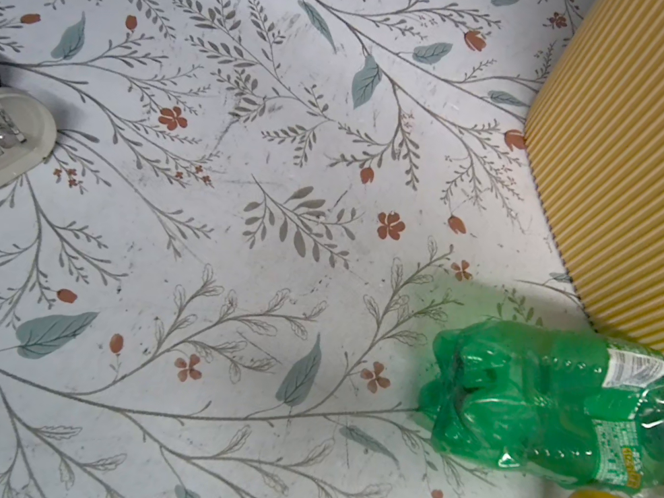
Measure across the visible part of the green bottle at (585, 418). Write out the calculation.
Actual size ≈ 6.3 cm
Edge pixels: (568, 487), (606, 337)
Size in the image = √((606 − 568)² + (487 − 337)²) = 155 px
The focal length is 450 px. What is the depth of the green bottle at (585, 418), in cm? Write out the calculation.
Distance = focal length × actual size / size in the image = 450 × 6.3 / 155 = 18.3 cm
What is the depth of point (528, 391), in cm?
17.8
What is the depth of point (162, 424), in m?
0.198
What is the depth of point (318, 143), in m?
0.256
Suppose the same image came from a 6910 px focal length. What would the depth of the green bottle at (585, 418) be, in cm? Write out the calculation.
Distance = focal length × actual size / size in the image = 6910 × 6.3 / 155 = 280.9 cm
